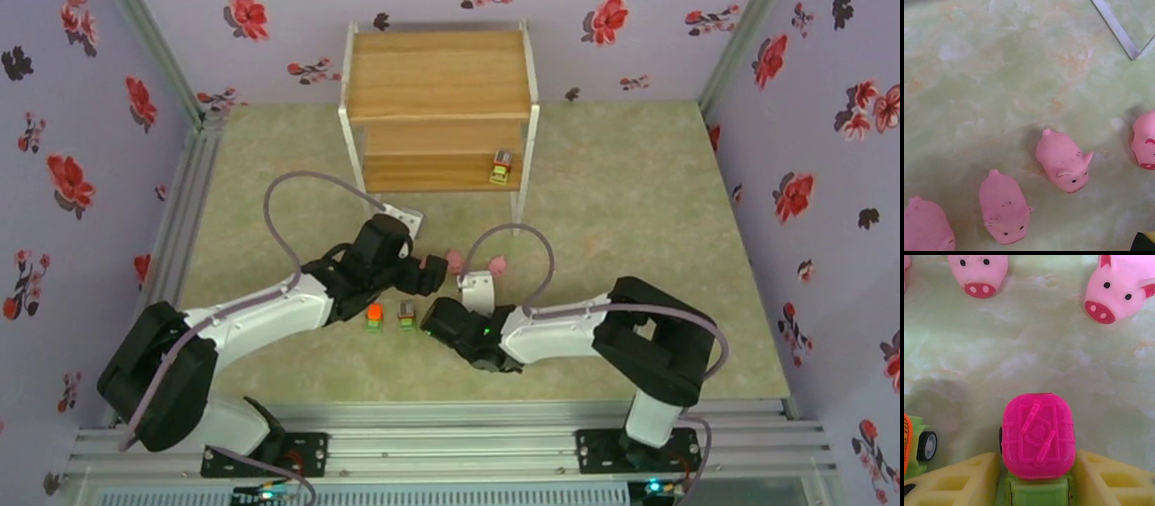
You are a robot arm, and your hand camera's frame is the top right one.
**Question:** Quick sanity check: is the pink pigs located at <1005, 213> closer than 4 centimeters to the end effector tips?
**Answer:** No

